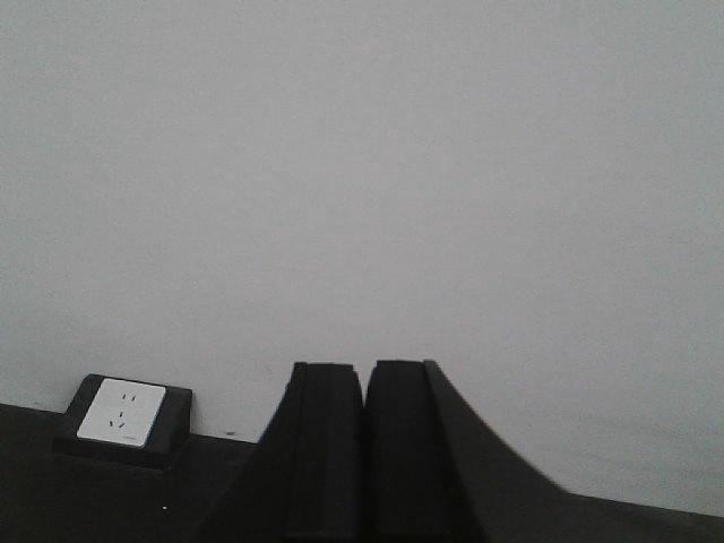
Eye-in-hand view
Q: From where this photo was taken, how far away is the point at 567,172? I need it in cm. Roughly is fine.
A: 73cm.
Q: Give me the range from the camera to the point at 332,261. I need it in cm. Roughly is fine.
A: 76cm.
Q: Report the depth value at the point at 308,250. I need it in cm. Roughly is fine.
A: 76cm.
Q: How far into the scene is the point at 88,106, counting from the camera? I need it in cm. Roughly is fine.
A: 73cm.
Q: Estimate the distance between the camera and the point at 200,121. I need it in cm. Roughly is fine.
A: 73cm.
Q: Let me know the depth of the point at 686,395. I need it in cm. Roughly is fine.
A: 78cm.
